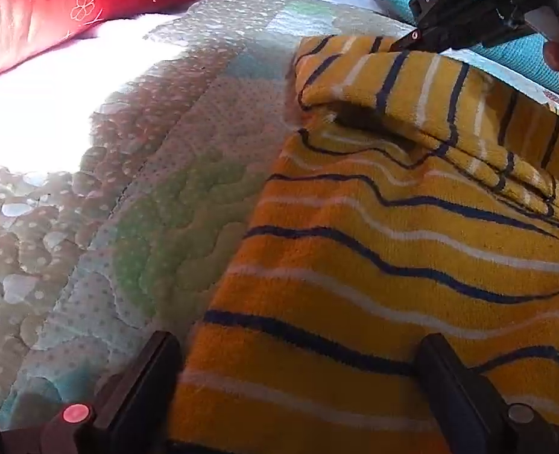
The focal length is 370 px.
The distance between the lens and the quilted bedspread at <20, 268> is 4.5in.
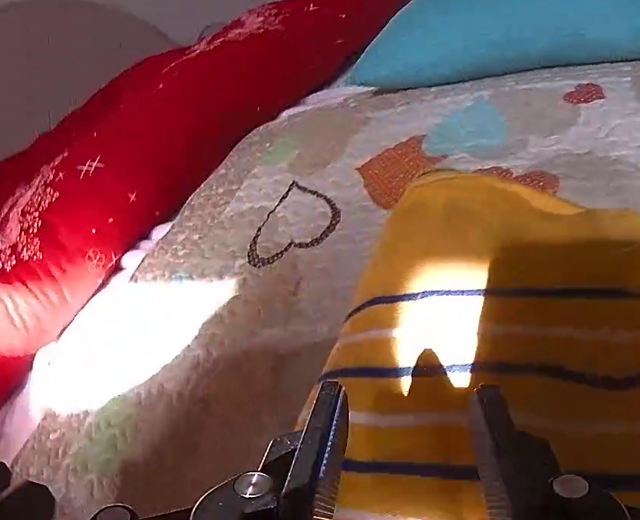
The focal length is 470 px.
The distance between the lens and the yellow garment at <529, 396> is 6.0in.
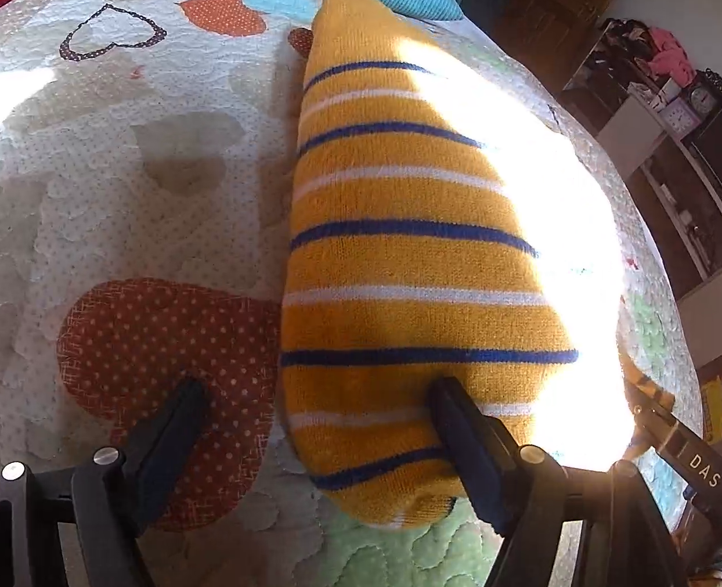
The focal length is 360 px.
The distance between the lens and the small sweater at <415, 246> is 4.5in.
